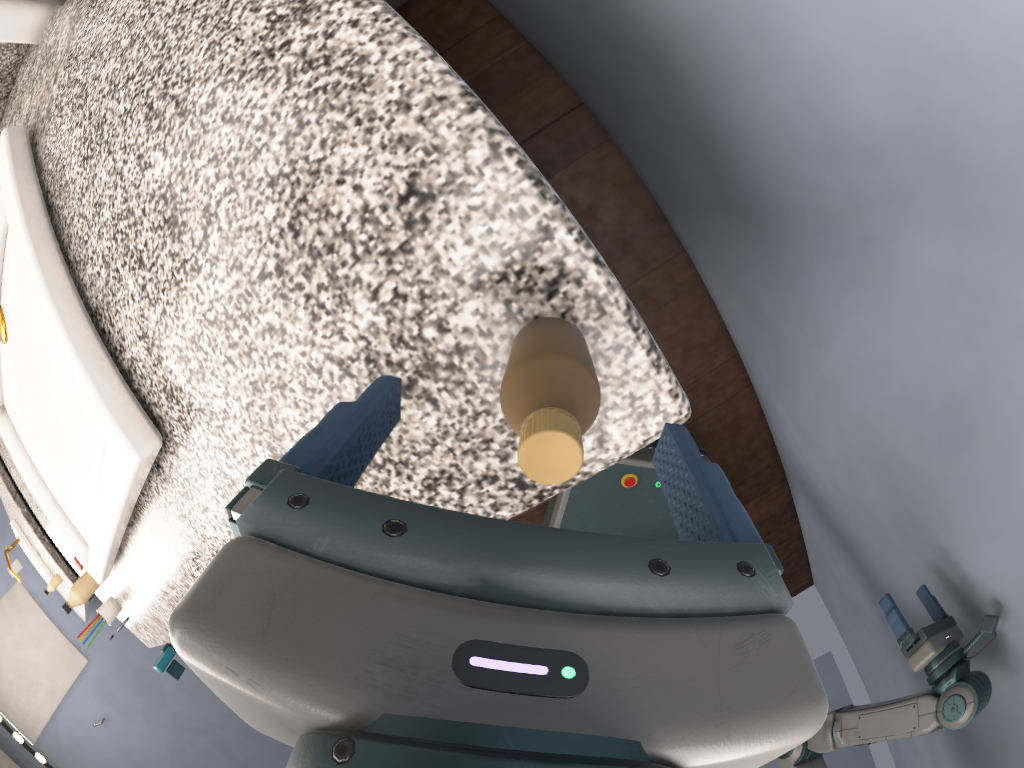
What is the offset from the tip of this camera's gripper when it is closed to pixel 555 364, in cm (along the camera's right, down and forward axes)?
(1.2, -2.5, 2.0)

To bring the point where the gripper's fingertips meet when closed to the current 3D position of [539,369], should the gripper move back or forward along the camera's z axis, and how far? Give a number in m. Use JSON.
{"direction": "forward", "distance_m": 0.019}

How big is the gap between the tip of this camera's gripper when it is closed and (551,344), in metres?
0.052

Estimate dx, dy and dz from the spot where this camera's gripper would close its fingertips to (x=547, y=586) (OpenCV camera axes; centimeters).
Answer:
(-0.2, 1.8, -10.2)

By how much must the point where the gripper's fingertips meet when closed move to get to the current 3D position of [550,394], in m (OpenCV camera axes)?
(0.009, -0.011, 0.009)

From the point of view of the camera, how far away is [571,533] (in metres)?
0.073

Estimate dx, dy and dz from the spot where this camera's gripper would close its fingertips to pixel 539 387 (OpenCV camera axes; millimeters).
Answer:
(4, -14, 13)

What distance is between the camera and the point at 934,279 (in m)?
0.210

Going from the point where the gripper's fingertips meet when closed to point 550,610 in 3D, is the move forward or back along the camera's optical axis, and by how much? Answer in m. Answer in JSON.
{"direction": "back", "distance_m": 0.105}

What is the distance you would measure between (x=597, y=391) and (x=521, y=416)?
0.135 ft

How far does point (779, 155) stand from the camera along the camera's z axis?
355mm

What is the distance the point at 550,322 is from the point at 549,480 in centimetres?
11.7

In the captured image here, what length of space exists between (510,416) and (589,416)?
3.7 centimetres

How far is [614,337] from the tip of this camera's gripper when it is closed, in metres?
0.125

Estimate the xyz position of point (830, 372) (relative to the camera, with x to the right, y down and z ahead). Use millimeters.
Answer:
(577, -21, 557)

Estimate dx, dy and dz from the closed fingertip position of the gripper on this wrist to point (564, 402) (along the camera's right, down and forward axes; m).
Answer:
(0.015, -0.007, 0.007)

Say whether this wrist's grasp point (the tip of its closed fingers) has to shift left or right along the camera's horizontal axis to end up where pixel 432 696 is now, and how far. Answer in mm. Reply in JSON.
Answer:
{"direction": "left", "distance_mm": 18}

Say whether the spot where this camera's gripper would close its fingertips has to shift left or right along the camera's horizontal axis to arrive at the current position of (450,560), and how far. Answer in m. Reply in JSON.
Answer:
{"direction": "left", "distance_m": 0.019}

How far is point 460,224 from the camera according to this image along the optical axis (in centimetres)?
24.1

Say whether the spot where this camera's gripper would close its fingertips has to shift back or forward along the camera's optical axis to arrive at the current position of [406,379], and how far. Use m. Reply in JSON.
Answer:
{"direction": "forward", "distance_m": 0.124}
